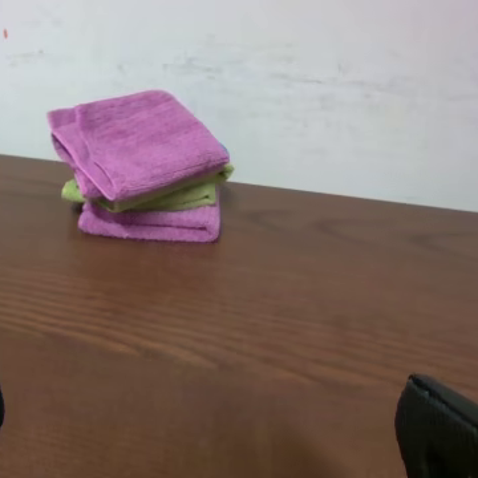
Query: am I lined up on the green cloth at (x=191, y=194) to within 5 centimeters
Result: No
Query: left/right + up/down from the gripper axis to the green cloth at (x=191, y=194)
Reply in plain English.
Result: To line the gripper up with the green cloth at (x=191, y=194) in its own frame, it should move 0.3 inches left and 3.8 inches down.
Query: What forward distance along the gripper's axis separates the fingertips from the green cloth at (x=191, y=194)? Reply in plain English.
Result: The along-axis distance from the fingertips to the green cloth at (x=191, y=194) works out to 15.4 inches.
